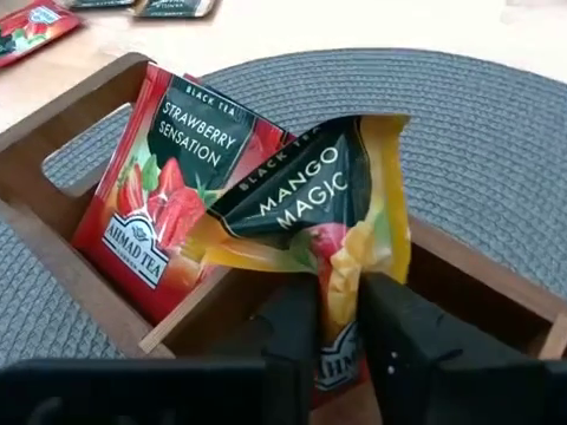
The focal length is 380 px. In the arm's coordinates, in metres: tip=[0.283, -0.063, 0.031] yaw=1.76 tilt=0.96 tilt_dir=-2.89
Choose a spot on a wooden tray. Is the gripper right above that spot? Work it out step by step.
Wooden tray: pixel (45, 149)
Spot straight below the gripper: (338, 280)
Offset right in the image ≈ -0.093 m
Offset up in the image ≈ 0.040 m
Image right, in the arm's axes = (cos(yaw), sin(yaw)) = (cos(1.76), sin(1.76)) = (-0.188, 0.982)
Image up, in the arm's axes = (-sin(yaw), cos(yaw)) = (-0.982, -0.188)
Move = offset right × image right + offset up × image up = -0.093 × (-0.188, 0.982) + 0.040 × (-0.982, -0.188) = (-0.022, -0.099) m
Goal = tip + move = (0.283, -0.063) + (-0.022, -0.099) = (0.261, -0.162) m
Length of the move = √((-0.022)² + (-0.099)²) = 0.101 m
Lined up (within 0.02 m)? 0.101 ≥ 0.02, so no
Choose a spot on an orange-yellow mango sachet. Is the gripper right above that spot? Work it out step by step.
Orange-yellow mango sachet: pixel (327, 207)
Spot straight below the gripper: (338, 280)
Offset right in the image ≈ -0.002 m
Offset up in the image ≈ 0.005 m
Image right, in the arm's axes = (cos(yaw), sin(yaw)) = (cos(1.76), sin(1.76)) = (-0.188, 0.982)
Image up, in the arm's axes = (-sin(yaw), cos(yaw)) = (-0.982, -0.188)
Move = offset right × image right + offset up × image up = -0.002 × (-0.188, 0.982) + 0.005 × (-0.982, -0.188) = (-0.005, -0.003) m
Goal = tip + move = (0.283, -0.063) + (-0.005, -0.003) = (0.278, -0.066) m
Length of the move = √((-0.005)² + (-0.003)²) = 0.006 m
Lined up (within 0.02 m)? 0.006 < 0.02, so yes
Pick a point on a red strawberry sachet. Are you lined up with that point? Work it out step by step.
Red strawberry sachet: pixel (163, 177)
Spot straight below the gripper: (338, 280)
Offset right in the image ≈ -0.054 m
Offset up in the image ≈ 0.032 m
Image right, in the arm's axes = (cos(yaw), sin(yaw)) = (cos(1.76), sin(1.76)) = (-0.188, 0.982)
Image up, in the arm's axes = (-sin(yaw), cos(yaw)) = (-0.982, -0.188)
Move = offset right × image right + offset up × image up = -0.054 × (-0.188, 0.982) + 0.032 × (-0.982, -0.188) = (-0.021, -0.059) m
Goal = tip + move = (0.283, -0.063) + (-0.021, -0.059) = (0.262, -0.122) m
Length of the move = √((-0.021)² + (-0.059)²) = 0.063 m
Lined up (within 0.02 m)? 0.063 ≥ 0.02, so no
